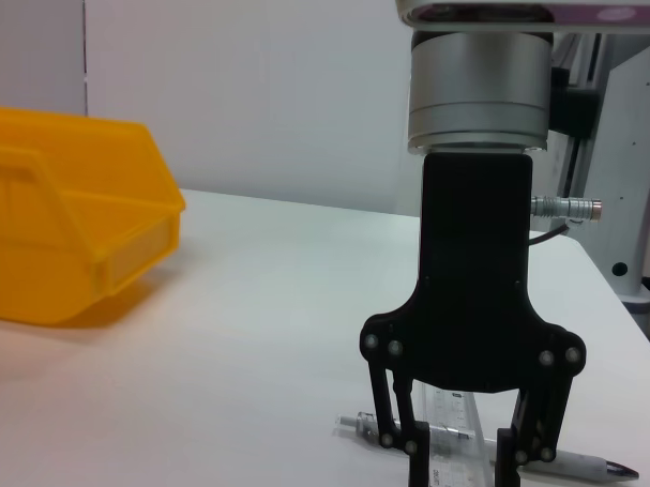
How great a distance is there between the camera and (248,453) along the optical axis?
0.328m

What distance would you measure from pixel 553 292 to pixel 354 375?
247 millimetres

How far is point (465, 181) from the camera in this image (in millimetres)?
220

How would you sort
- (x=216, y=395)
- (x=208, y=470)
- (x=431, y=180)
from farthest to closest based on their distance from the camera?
(x=216, y=395)
(x=208, y=470)
(x=431, y=180)

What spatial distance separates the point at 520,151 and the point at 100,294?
29.4 centimetres

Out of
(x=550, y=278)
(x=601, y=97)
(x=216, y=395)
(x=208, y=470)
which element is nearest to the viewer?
(x=208, y=470)

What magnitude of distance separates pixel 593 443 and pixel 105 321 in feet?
1.040

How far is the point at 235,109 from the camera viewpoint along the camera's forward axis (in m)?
0.811

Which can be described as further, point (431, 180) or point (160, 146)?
point (160, 146)

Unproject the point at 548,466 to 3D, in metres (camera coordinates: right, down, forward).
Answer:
(0.111, 0.111, 0.327)

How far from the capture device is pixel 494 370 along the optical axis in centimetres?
23.4

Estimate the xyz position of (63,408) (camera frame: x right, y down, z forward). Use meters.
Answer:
(-0.140, 0.089, 0.352)

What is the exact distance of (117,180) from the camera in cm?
52.2

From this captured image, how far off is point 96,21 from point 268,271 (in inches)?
17.27

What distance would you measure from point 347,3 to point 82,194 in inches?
15.73

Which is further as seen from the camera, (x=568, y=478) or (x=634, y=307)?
(x=634, y=307)

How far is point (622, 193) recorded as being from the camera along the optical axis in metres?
1.860

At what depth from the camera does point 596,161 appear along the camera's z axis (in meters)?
1.846

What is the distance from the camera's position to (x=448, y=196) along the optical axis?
0.222m

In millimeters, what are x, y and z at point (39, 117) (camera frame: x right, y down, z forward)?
(-226, -100, 520)

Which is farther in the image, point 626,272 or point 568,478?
point 626,272

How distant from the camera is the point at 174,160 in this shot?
83.9 cm

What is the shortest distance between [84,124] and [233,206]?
269 mm
